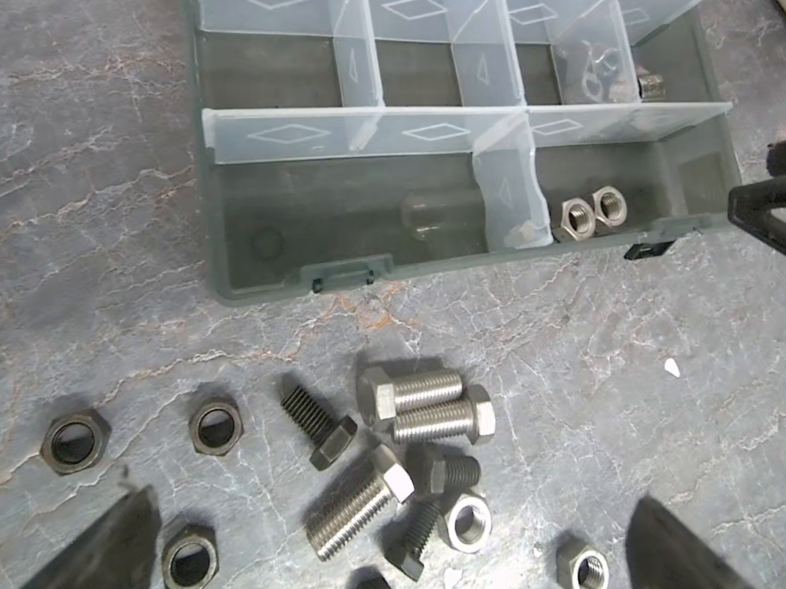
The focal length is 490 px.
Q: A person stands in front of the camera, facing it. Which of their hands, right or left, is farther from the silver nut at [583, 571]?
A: right
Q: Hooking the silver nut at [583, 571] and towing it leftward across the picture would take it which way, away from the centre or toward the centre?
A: toward the centre
